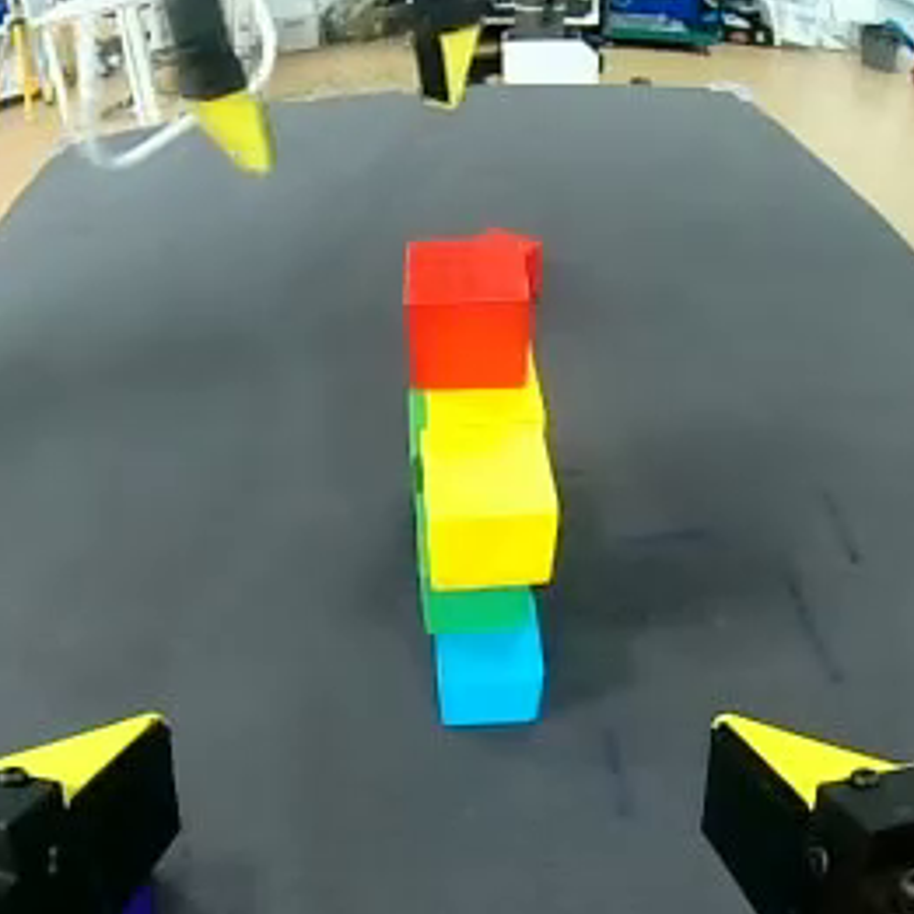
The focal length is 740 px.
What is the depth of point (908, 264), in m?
0.410
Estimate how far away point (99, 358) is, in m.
0.357
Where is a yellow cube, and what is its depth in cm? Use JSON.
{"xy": [488, 478], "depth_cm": 17.5}
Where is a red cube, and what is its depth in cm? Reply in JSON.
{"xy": [464, 285], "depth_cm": 18.0}
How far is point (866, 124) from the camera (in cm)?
269.4
